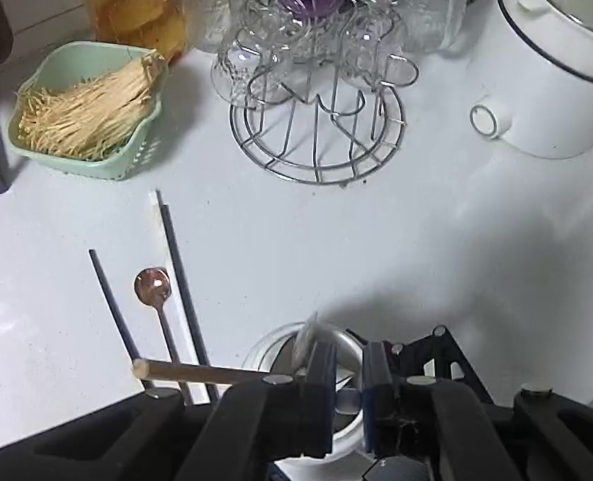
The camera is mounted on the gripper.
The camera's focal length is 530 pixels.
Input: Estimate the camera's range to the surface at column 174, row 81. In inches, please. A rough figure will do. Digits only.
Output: 21
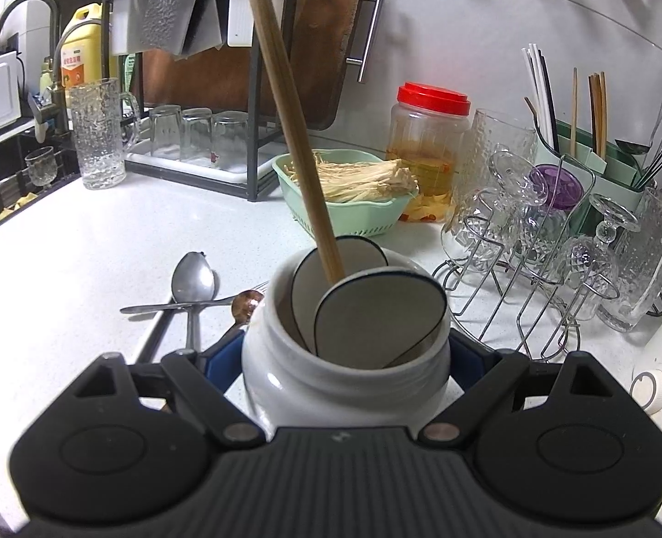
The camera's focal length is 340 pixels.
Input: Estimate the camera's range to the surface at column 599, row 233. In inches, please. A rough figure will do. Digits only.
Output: 9
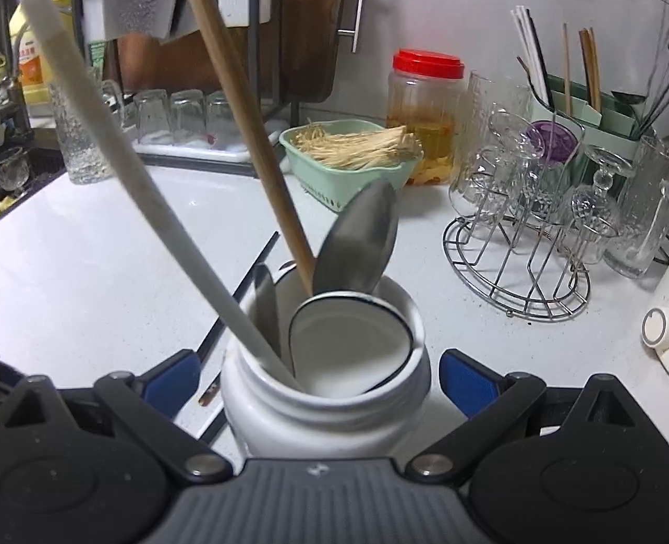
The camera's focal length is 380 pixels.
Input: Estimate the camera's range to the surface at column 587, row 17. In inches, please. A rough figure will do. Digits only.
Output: 14
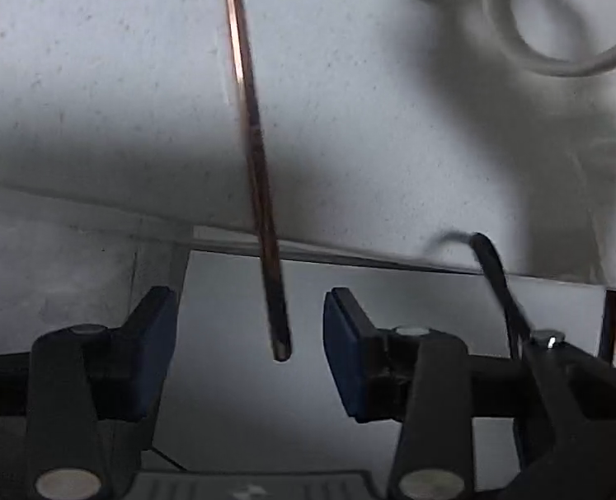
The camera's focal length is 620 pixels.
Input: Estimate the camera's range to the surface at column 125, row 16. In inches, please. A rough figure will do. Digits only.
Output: 5
